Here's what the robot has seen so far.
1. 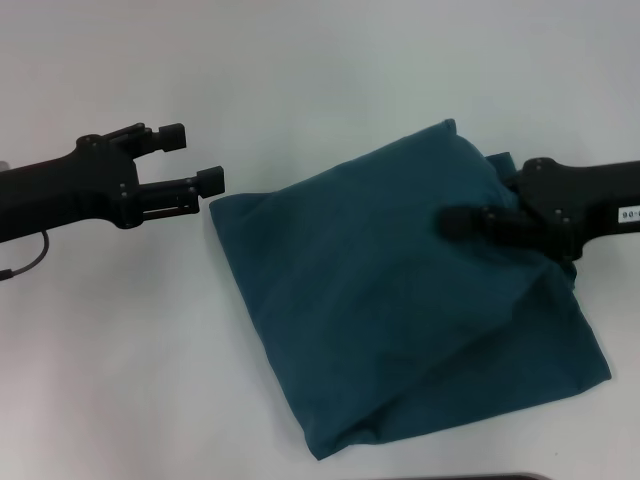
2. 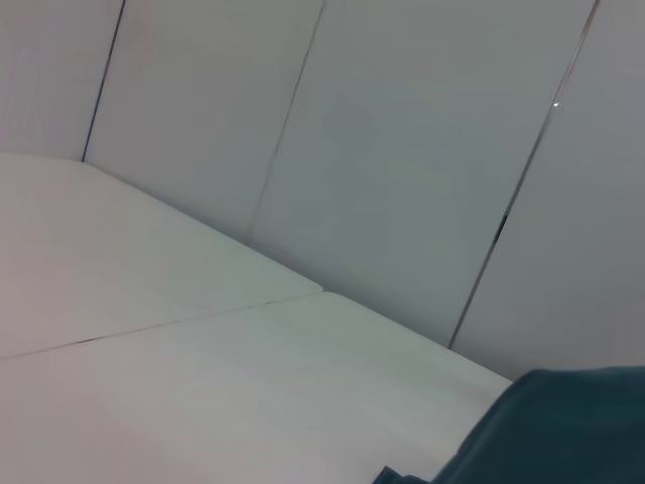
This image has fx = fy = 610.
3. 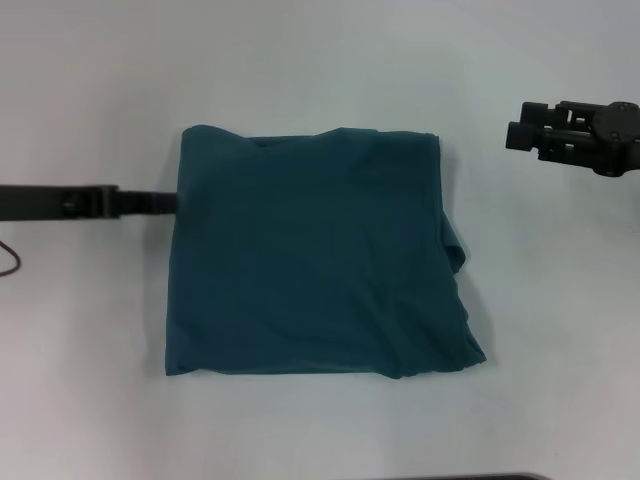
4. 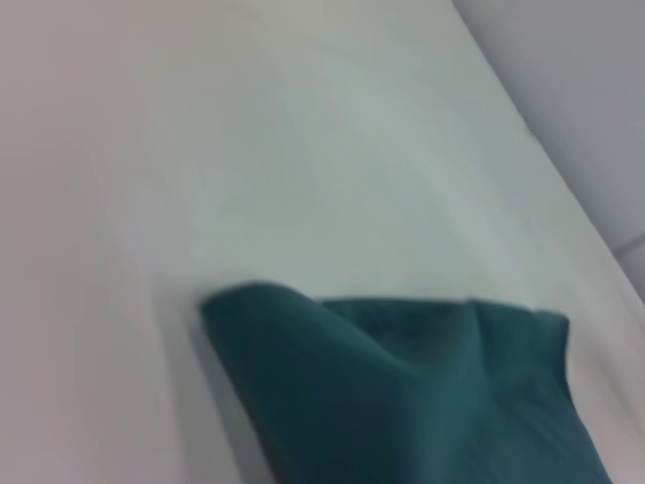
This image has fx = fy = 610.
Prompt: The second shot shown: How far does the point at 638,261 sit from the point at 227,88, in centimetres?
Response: 69.4

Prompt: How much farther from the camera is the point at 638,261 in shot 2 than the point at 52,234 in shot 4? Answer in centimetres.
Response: 55.2

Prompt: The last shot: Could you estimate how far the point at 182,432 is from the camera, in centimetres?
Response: 22.4

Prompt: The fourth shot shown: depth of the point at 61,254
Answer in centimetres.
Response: 23.1

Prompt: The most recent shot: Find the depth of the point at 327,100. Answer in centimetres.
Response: 46.6

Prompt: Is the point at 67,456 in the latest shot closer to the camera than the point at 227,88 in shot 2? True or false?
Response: true

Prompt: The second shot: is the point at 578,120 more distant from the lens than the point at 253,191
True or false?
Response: false

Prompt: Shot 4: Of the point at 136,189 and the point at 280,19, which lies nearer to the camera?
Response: point at 136,189

